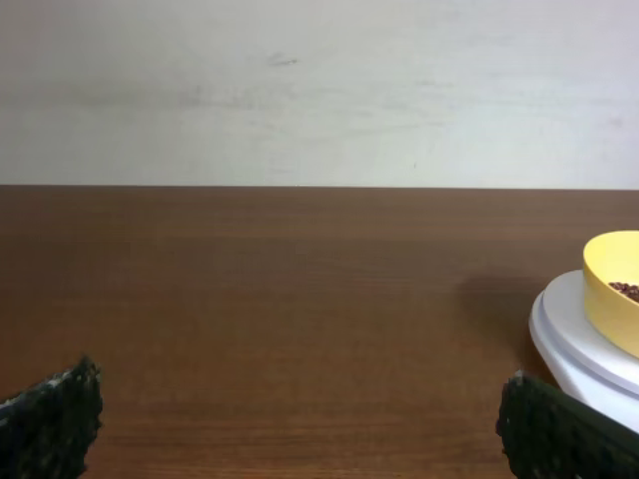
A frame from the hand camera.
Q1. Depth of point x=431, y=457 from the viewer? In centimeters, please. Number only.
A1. 26.8

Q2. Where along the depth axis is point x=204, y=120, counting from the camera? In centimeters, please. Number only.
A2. 57.9

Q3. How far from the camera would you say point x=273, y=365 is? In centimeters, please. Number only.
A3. 33.1

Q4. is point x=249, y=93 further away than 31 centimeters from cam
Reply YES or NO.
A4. YES.

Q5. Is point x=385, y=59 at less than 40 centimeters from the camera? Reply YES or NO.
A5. NO.

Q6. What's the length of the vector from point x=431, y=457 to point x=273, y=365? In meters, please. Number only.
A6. 0.128

